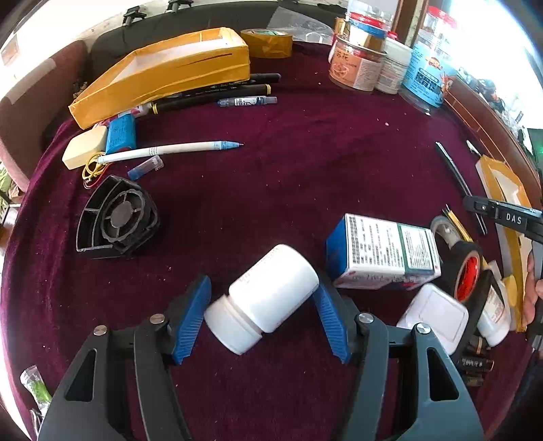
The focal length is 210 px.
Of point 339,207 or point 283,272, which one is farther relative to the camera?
point 339,207

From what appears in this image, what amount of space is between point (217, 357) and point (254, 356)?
22 mm

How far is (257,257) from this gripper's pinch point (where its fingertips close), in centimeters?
1.3

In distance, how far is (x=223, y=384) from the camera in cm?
9.6

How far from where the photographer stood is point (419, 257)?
103 millimetres

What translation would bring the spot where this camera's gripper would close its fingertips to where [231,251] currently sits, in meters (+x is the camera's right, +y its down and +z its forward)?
(-0.019, -0.015, 0.006)

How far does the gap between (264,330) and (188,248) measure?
7.8 centimetres

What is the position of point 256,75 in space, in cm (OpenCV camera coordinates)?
(-0.6, -20.1, 23.6)

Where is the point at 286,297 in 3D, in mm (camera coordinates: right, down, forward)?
(12, 34, 91)

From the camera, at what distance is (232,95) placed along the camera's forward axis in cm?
21.5

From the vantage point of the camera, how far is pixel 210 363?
0.102 m

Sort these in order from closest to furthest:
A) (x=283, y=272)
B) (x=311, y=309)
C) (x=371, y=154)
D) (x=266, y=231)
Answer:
(x=283, y=272) → (x=311, y=309) → (x=266, y=231) → (x=371, y=154)

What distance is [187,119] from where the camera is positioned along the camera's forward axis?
202mm

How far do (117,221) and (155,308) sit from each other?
0.204ft

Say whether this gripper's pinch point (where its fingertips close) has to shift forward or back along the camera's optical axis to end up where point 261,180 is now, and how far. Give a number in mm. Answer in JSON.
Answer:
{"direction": "forward", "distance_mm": 34}

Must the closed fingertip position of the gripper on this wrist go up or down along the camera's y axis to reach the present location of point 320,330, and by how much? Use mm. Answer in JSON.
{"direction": "down", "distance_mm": 33}

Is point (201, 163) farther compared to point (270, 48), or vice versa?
point (270, 48)

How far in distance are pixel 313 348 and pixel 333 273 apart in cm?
4.9

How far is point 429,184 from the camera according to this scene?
18.0 cm

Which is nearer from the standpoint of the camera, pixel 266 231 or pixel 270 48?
pixel 266 231

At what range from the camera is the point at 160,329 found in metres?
0.066

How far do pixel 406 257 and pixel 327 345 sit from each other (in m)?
0.072

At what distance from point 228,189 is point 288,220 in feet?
0.169

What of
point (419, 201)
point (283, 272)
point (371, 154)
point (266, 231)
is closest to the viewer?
point (283, 272)

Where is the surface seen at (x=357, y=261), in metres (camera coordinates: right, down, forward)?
(0.051, 0.020, 0.101)

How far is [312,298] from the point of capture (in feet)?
0.406

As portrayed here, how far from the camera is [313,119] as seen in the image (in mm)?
209
